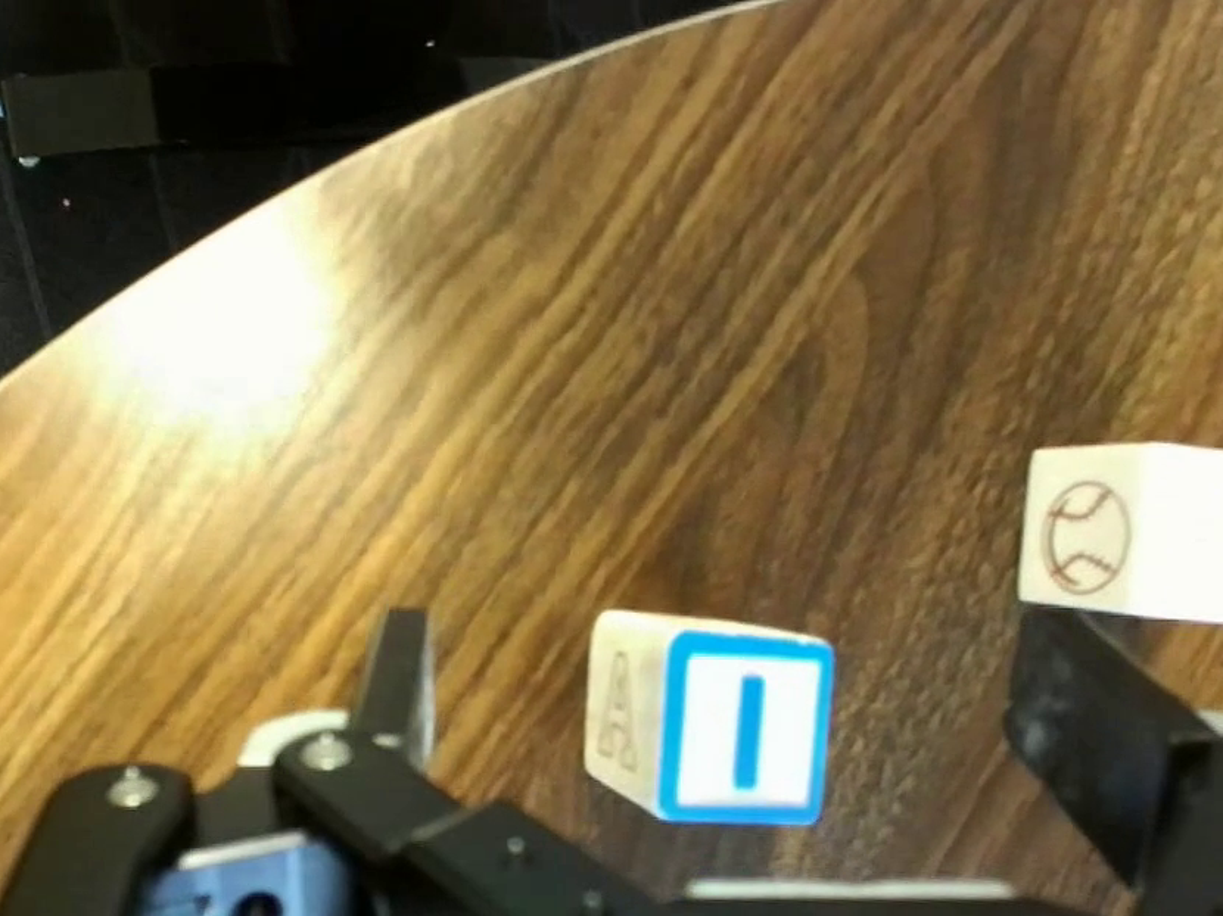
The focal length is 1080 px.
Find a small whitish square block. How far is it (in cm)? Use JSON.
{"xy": [1151, 513], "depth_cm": 18.9}
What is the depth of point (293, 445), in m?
0.177
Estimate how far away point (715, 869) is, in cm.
20.1
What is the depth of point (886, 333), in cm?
20.6
